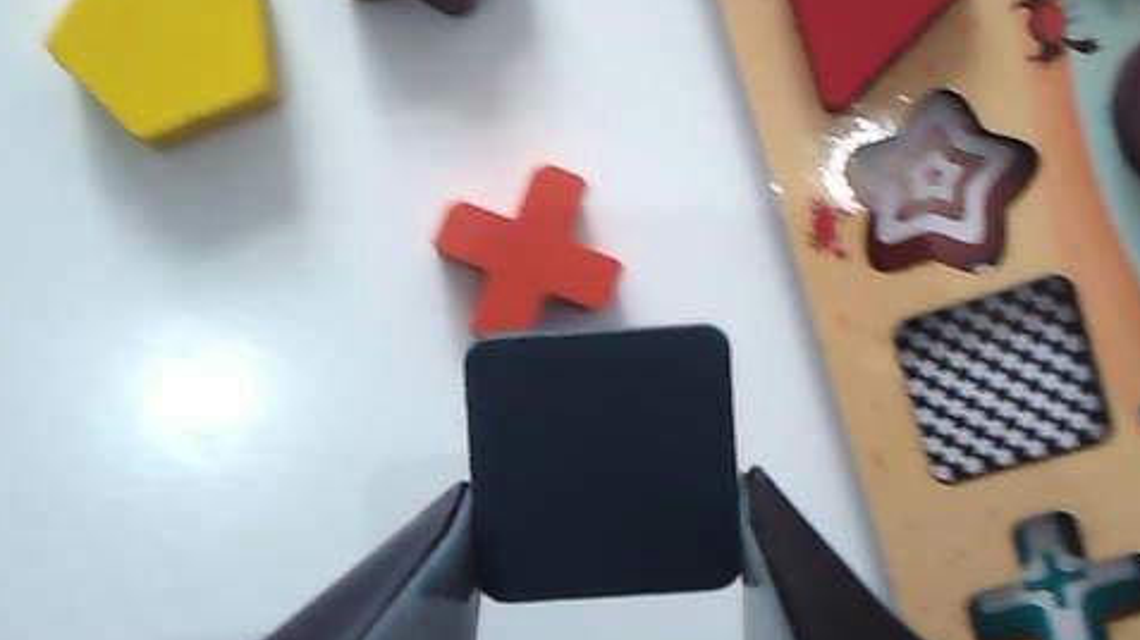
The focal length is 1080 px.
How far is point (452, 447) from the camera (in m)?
0.208
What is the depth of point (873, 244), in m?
0.212
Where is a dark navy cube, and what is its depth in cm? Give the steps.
Pixel: (603, 462)
Opposite edges: (593, 333), (610, 597)
Size in pixels = sqrt((610 - 593)^2 + (597 - 333)^2) = 265 px
Real size ≈ 2.8 cm
Distance = focal length * real size / size in pixels = 1080 * 2.8 / 265 = 11.4 cm
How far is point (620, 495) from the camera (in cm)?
11.3
